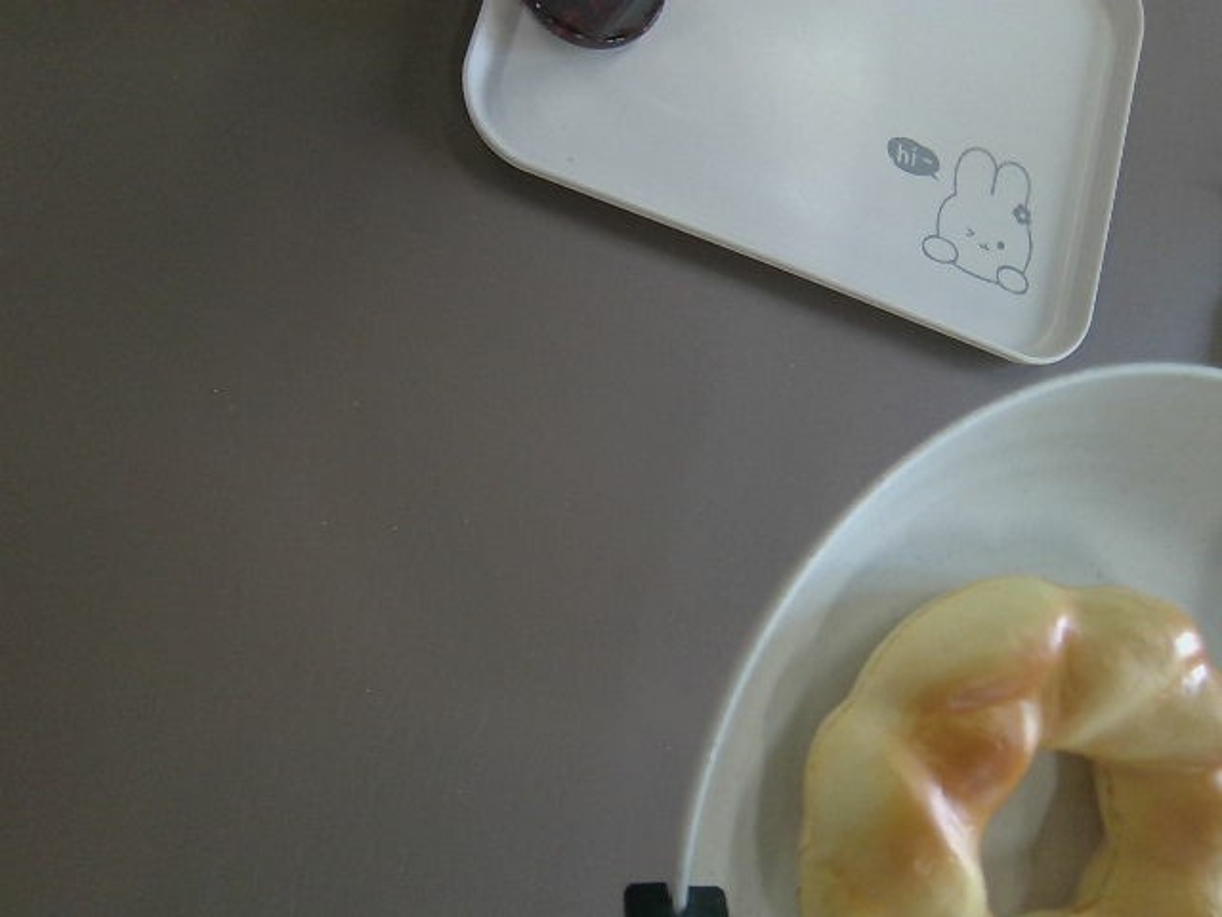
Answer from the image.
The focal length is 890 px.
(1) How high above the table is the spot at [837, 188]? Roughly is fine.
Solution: 0 cm.
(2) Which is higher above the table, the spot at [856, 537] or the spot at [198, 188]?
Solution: The spot at [856, 537].
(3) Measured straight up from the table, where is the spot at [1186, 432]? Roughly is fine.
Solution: 21 cm.
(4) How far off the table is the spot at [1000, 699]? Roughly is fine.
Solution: 21 cm.
